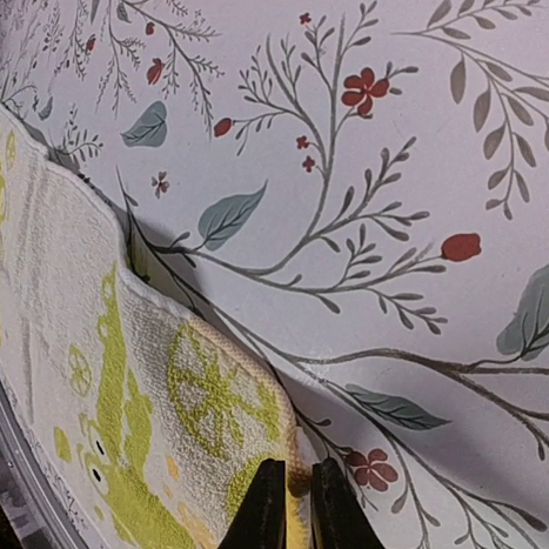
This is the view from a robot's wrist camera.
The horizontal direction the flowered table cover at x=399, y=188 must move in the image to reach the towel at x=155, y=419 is left.
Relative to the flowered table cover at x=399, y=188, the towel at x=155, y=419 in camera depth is farther.
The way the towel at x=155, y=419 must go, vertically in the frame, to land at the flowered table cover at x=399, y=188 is up.
